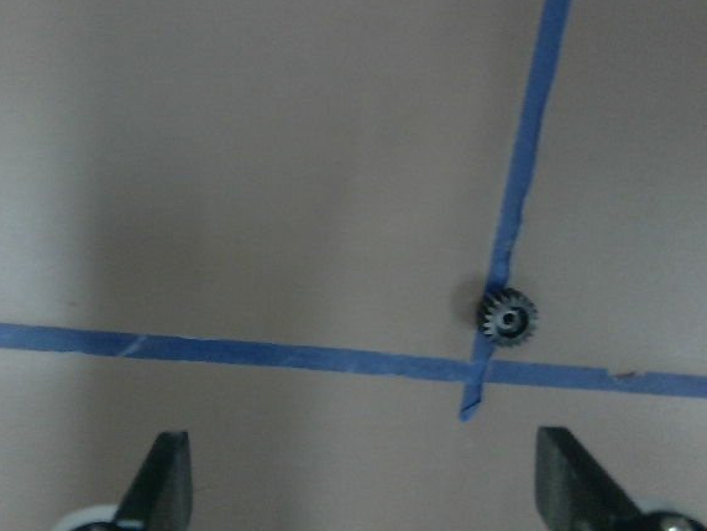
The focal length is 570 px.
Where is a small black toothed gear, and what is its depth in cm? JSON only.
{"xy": [507, 313], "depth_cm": 22.7}
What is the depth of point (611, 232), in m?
0.228
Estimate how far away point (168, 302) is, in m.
0.223
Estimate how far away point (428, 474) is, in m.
0.243
